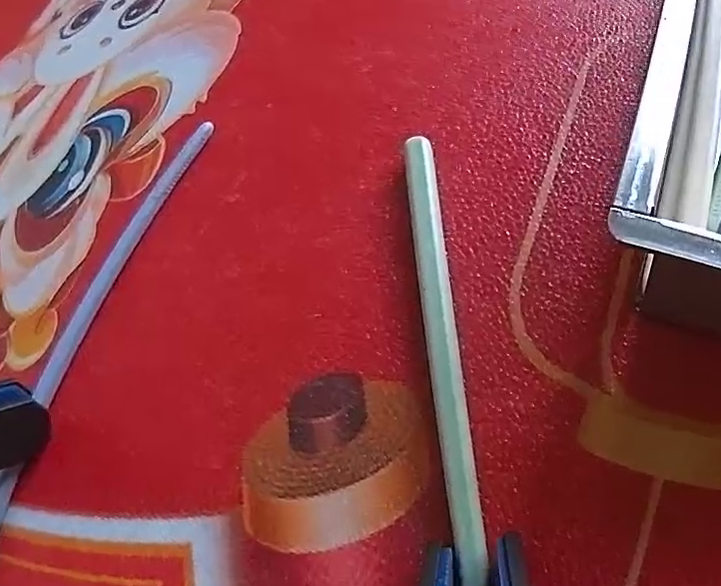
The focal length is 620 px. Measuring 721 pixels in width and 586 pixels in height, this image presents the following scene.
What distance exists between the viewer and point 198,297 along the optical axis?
17.1 centimetres

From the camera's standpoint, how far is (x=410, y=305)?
0.489 ft

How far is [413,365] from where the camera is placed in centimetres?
14.2

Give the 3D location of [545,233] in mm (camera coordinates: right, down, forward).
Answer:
(45, -16, 148)

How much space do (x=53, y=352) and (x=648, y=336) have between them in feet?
0.57

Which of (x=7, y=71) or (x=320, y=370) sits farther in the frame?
(x=7, y=71)

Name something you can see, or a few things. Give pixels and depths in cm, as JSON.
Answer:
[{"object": "pale green chopstick", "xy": [439, 312], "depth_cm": 14.2}, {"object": "steel utensil tray", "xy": [631, 194], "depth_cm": 10.0}]

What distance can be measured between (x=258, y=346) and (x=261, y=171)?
59 millimetres

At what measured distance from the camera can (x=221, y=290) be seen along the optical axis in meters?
0.17

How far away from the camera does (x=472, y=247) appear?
15.2cm

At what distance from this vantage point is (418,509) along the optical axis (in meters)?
0.13

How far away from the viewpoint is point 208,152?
0.20 meters

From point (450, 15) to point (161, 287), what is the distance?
0.425ft

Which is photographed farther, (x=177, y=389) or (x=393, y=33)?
(x=393, y=33)

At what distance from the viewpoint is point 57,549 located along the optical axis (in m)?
0.15

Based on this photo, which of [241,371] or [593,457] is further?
[241,371]

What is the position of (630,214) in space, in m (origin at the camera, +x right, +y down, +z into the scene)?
(0.045, -0.015, 0.099)

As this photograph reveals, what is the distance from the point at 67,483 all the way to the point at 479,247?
0.13 metres
